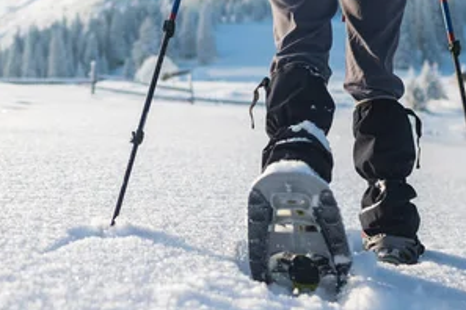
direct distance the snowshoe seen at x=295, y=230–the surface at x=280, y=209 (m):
0.06
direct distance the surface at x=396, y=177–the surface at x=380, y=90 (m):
0.27
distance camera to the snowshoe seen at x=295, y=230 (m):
1.35
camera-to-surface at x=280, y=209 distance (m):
1.38
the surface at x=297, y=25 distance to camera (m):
1.68
